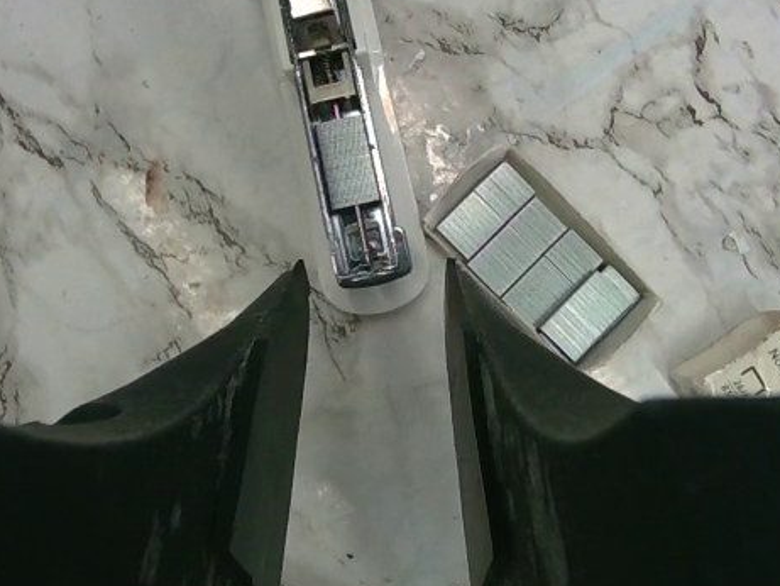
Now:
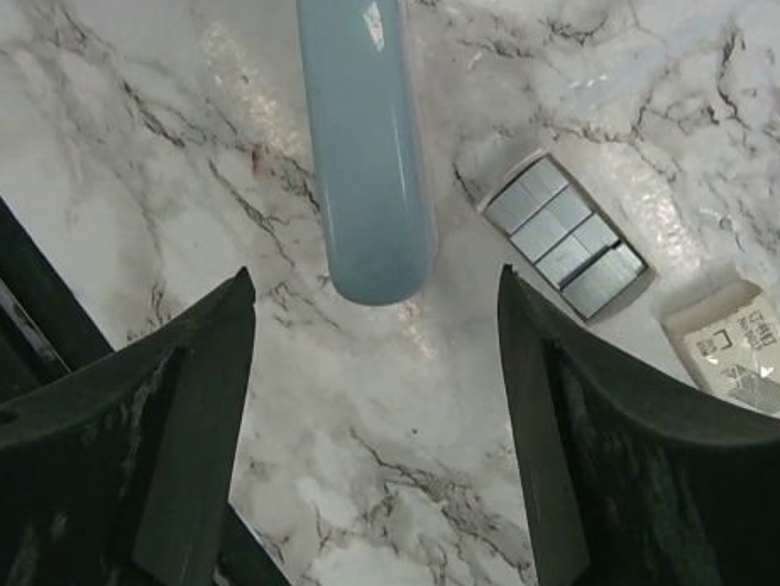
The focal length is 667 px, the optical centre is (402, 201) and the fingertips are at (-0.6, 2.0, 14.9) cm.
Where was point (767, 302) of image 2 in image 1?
out of view
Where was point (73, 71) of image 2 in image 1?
out of view
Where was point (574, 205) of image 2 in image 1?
[545, 220]
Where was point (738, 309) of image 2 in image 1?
[767, 337]
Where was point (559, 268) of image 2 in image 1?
[533, 301]
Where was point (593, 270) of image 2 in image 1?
[575, 300]
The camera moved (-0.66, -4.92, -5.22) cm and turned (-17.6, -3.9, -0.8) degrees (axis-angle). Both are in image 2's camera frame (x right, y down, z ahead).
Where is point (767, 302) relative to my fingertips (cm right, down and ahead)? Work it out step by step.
Match in image 1: out of view, so can't triangulate
Depth by eye ≈ 21.0 cm
Right of the camera = (x - centre x) · depth / focal length = (767 - 402) · 21.0 / 667 = 11.5 cm
Down from the camera = (y - centre y) · depth / focal length = (302 - 201) · 21.0 / 667 = 3.2 cm
From the fingertips = (right, down, depth) - fingertips = (11.5, 3.2, 21.0) - (-0.6, 2.0, 14.9) = (12.1, 1.2, 6.1) cm
Is that point where the fingertips would close? no
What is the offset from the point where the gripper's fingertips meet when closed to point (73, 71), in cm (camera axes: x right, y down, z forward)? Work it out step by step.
Match in image 1: out of view, so can't triangulate
Depth by eye ≈ 23.4 cm
Right of the camera = (x - centre x) · depth / focal length = (73 - 402) · 23.4 / 667 = -11.5 cm
Down from the camera = (y - centre y) · depth / focal length = (71 - 201) · 23.4 / 667 = -4.6 cm
From the fingertips = (right, down, depth) - fingertips = (-11.5, -4.6, 23.4) - (-0.6, 2.0, 14.9) = (-10.9, -6.6, 8.5) cm
Is that point where the fingertips would close? no
